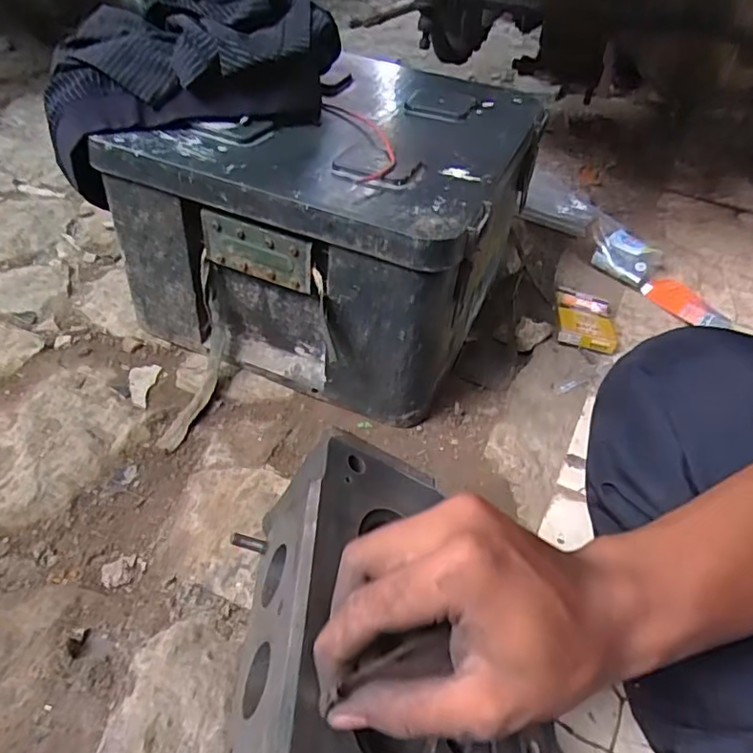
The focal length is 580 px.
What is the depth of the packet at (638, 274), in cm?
80.7
